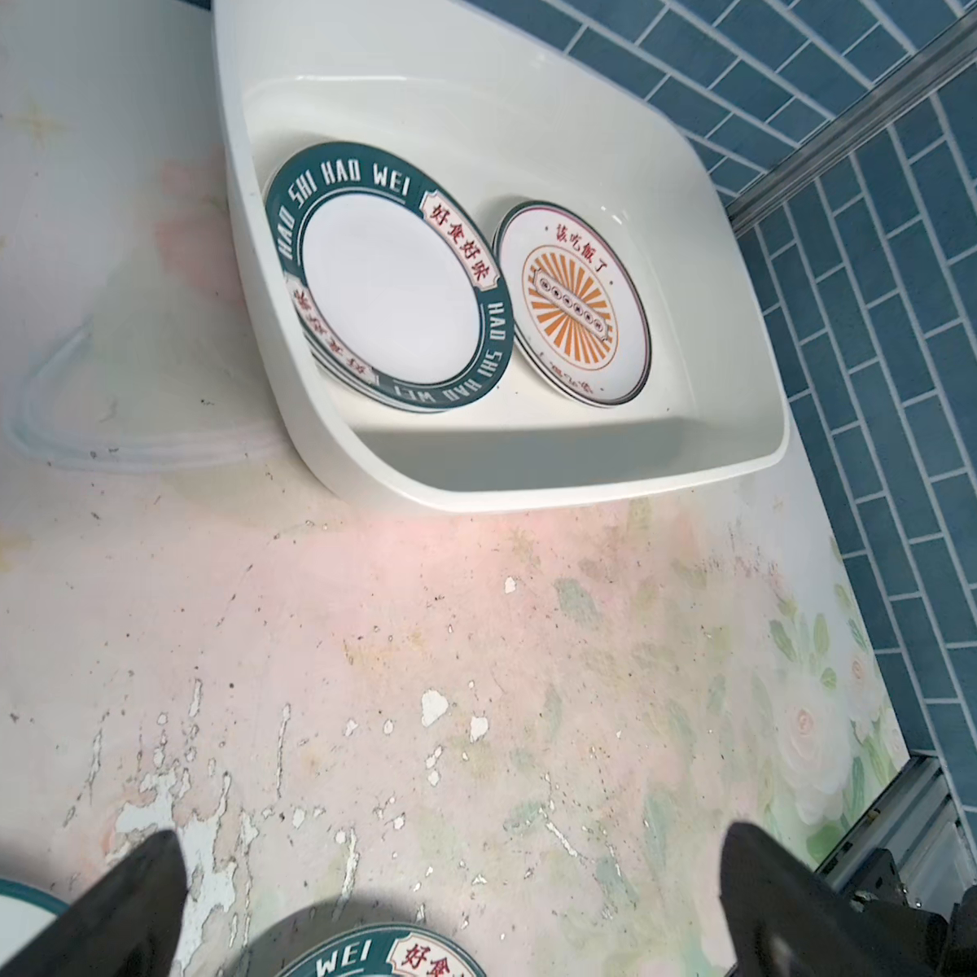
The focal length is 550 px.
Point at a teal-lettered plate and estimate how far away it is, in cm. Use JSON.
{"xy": [398, 293], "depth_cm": 36.9}
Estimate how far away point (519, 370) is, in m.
0.44
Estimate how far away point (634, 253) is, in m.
0.56
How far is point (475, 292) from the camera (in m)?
0.40
